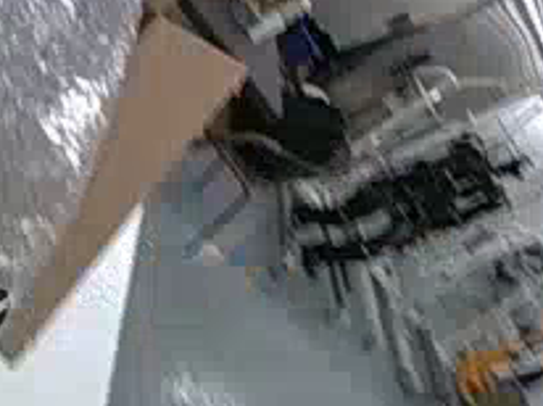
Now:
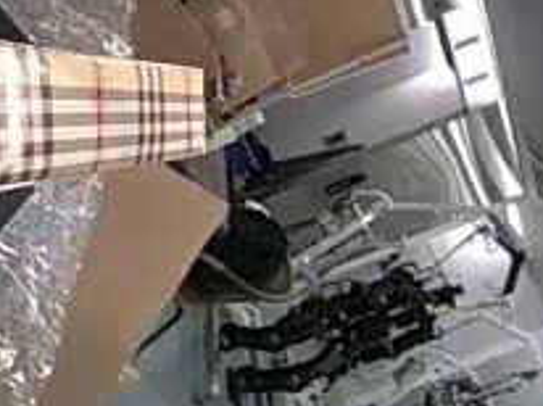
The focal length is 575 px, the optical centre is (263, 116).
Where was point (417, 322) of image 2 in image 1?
[483, 193]
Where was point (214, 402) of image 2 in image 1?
[291, 275]
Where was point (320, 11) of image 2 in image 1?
out of view
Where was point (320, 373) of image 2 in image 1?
[388, 242]
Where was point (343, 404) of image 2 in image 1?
[418, 275]
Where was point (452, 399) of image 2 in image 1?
[521, 264]
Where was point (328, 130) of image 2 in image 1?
[389, 11]
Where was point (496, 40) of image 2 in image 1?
out of view
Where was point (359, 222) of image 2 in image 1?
[423, 101]
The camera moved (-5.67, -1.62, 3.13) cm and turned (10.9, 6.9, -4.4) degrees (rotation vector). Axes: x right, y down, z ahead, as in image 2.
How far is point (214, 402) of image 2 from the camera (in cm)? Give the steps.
Same point in image 1: (291, 275)
Lens distortion: small
Without the rotation = (291, 275) rotated by (-10.9, -6.9, 4.4) degrees = (203, 401)
Parallax in x = 203 - 214 = -11 px
Pixels from centre = 203 - 263 = -60 px
Depth = (focal length × move right - pixels from centre × move ahead) / parallax = (575 × (-5.67) - (-60) × 3.13) / (-11) = (-3260.25 - (-187.8)) / (-11) = -3072.45 / (-11) = 279.3 cm
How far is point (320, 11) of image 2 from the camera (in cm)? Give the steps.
Same point in image 1: out of view, so can't triangulate
Depth by eye ≈ 352.8 cm
